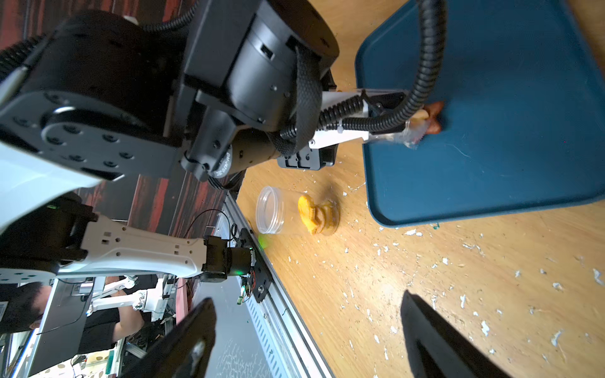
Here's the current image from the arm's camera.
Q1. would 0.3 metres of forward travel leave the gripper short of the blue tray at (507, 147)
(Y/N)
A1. N

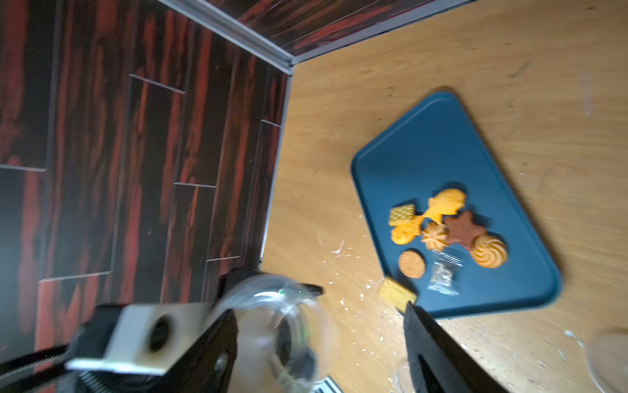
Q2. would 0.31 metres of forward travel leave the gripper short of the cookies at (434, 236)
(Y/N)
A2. N

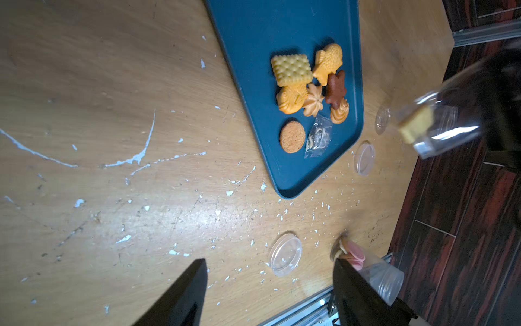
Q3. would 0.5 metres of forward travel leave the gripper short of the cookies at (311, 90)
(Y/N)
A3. N

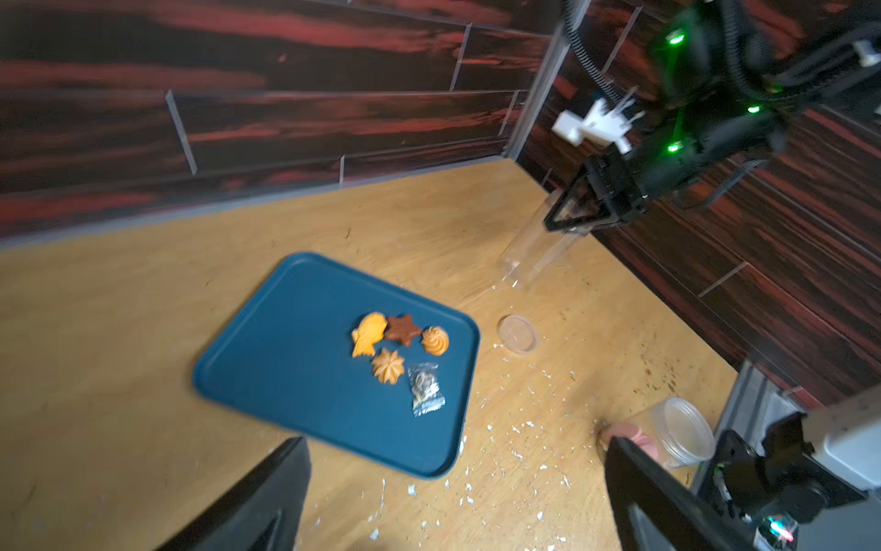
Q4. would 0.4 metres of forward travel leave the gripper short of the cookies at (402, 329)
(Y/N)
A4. N

